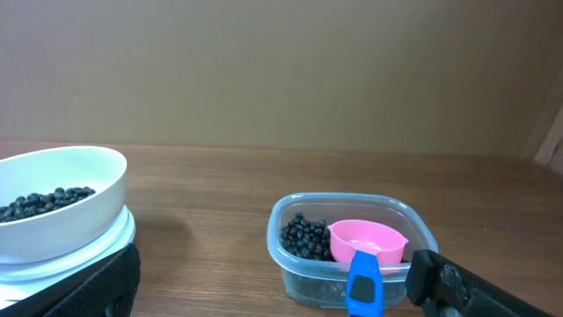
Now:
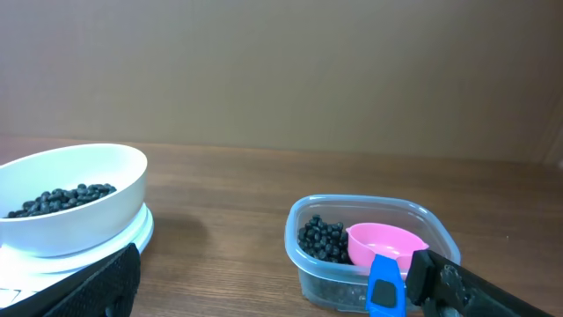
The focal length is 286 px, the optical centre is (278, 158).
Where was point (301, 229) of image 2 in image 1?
[284, 227]
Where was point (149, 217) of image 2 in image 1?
[130, 219]
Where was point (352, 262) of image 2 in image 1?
[334, 259]
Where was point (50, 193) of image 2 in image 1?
[25, 198]
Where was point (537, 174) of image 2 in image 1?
[512, 168]
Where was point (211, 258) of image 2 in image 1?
[194, 259]
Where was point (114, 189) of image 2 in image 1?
[93, 192]
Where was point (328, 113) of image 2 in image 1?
[312, 111]
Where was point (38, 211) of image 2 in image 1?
[12, 217]
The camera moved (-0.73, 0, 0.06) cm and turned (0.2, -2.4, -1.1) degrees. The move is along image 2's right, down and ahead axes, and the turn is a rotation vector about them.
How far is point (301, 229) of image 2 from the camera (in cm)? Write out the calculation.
In image 1: (284, 227)
Lens distortion: small
Corrected for the turn = (284, 227) rotated by (-0.2, 2.4, 1.1) degrees = (295, 228)
Shift in x = 295 - 301 = -6 px, too small to triangulate
Depth ≈ 32.0 cm
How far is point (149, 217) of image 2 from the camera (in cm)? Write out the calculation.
In image 1: (130, 219)
Lens distortion: small
Corrected for the turn = (130, 219) rotated by (-0.2, 2.4, 1.1) degrees = (144, 216)
Shift in x = 144 - 149 = -5 px, too small to triangulate
Depth ≈ 36.9 cm
